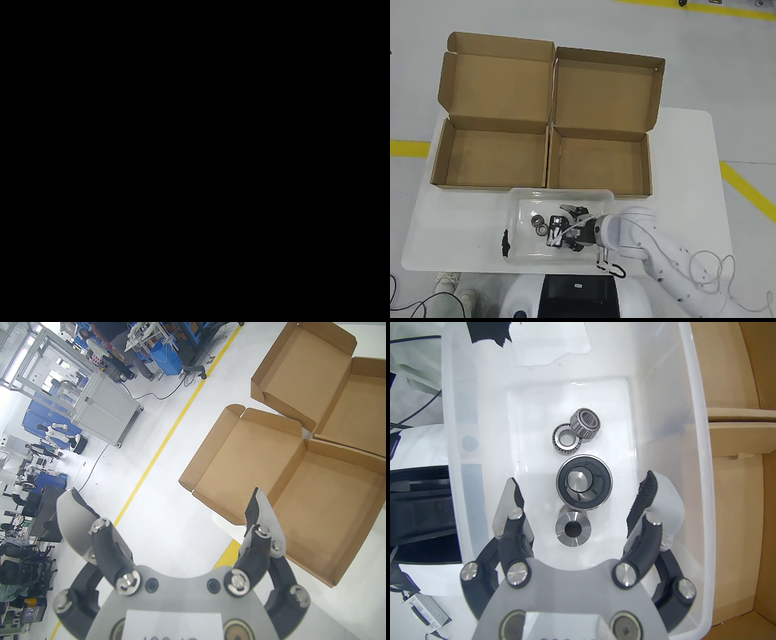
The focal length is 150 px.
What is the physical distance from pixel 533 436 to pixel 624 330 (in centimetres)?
15.0

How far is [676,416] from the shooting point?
12.5 cm

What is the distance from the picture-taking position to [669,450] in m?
0.141

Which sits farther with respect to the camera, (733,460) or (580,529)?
(733,460)

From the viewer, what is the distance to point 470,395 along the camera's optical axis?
0.408 ft

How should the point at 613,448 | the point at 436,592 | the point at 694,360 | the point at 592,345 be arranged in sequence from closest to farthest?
the point at 694,360 → the point at 592,345 → the point at 613,448 → the point at 436,592

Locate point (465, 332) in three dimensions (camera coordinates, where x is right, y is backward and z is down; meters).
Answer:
(-0.093, -0.104, -0.118)

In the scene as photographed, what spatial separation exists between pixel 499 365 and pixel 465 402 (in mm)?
73

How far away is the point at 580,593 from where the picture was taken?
0.172ft

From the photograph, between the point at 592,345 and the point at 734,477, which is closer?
the point at 592,345

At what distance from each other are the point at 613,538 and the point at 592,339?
0.763 feet

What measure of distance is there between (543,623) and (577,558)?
17.2cm

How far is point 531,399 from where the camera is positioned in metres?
0.192

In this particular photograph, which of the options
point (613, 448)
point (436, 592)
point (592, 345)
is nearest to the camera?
point (592, 345)

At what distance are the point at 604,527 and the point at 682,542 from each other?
0.305ft

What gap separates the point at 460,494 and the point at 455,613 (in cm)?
119.9

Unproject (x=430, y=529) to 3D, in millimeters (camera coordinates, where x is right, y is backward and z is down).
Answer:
(-488, -440, 178)

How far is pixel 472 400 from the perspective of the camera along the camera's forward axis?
129 mm

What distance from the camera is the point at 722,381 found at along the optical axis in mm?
194

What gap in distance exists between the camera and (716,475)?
19.9cm

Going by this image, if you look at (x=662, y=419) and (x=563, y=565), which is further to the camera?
(x=563, y=565)

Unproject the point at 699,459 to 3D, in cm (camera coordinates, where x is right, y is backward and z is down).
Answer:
(9.2, -10.5, -1.2)

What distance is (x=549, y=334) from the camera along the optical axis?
0.629 ft
